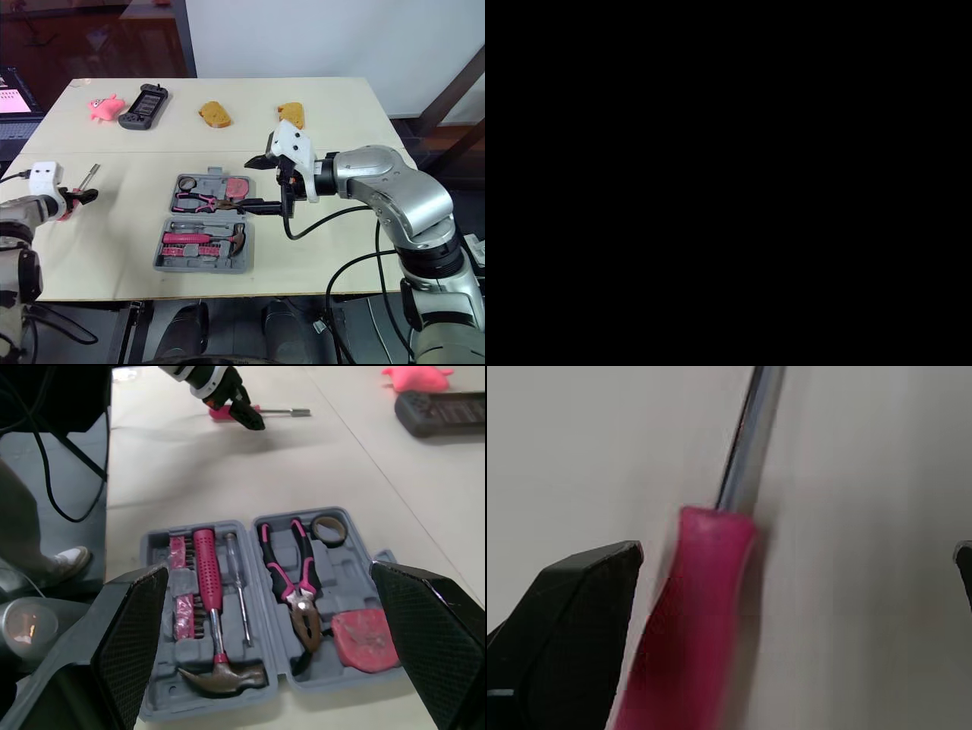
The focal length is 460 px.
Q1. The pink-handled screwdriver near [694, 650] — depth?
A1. 10.0 centimeters

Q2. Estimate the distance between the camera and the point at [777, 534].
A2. 11.3 centimeters

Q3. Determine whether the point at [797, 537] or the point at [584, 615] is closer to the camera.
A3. the point at [584, 615]

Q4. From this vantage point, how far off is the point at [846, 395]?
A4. 11.9 centimeters

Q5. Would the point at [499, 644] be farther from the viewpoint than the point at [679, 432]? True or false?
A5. false

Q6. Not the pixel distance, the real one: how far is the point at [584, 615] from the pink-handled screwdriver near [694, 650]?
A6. 3.3 centimeters

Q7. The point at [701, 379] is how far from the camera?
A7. 12.5 centimeters

